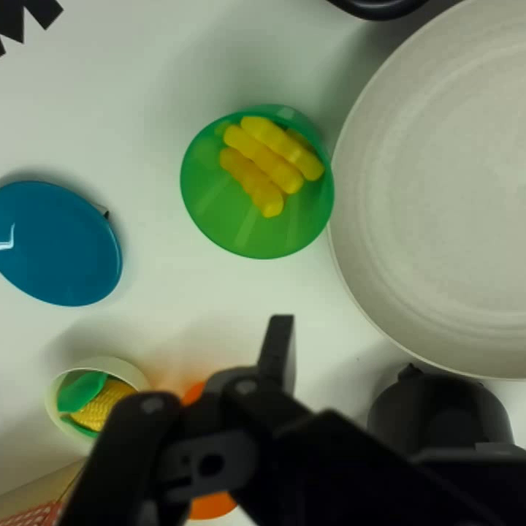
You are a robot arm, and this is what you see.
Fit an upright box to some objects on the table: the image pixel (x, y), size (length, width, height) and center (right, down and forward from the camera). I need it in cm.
orange plastic object: [264, 195]; [4.3, 1.4, 6.2]; [-0.3, -5.4, 31.5] cm
green bowl: [218, 204]; [7.7, 7.2, 7.0]; [0.2, -5.3, 31.0] cm

